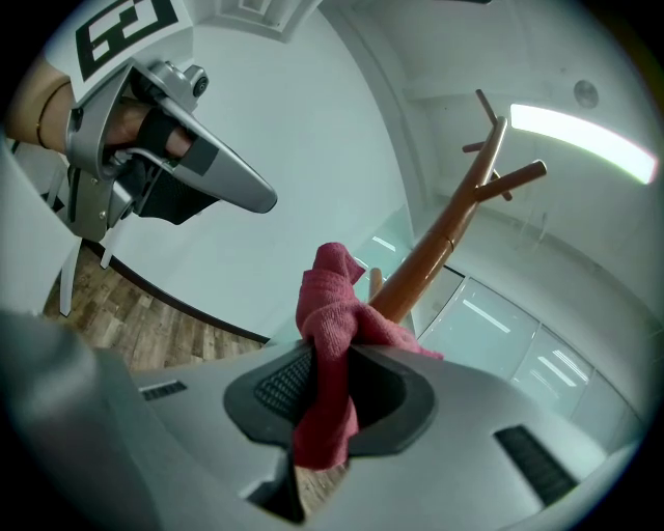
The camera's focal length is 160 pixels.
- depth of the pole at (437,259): 0.131 metres
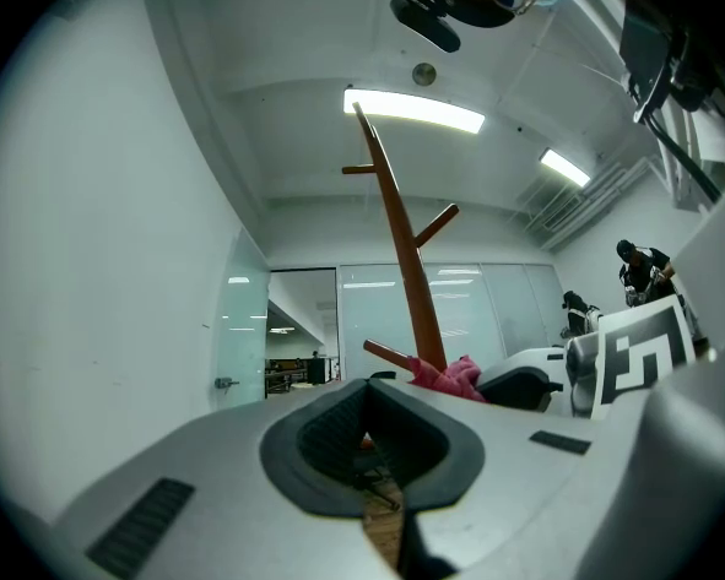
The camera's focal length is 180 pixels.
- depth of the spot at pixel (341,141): 1.521 metres
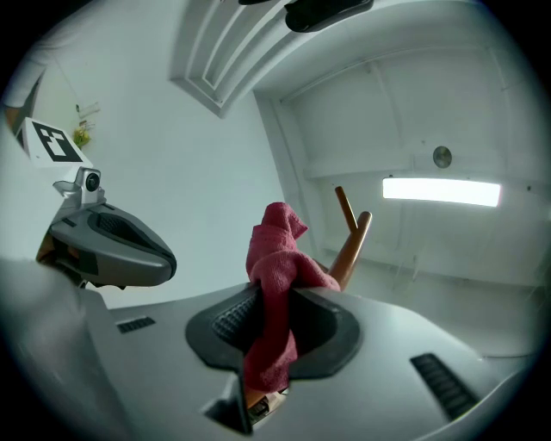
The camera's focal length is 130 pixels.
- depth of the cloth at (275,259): 0.099 metres
